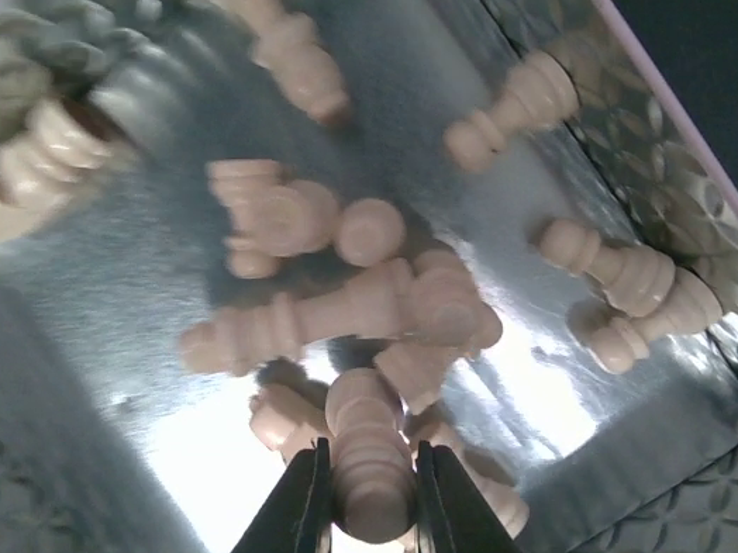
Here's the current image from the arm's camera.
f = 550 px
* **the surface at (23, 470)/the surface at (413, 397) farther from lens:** The surface at (23, 470).
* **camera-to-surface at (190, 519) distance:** 5.9 inches.
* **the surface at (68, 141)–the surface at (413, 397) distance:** 3.8 inches.
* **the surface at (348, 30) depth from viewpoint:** 5.2 inches.
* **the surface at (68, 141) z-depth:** 4.8 inches.
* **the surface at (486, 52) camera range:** 5.2 inches.
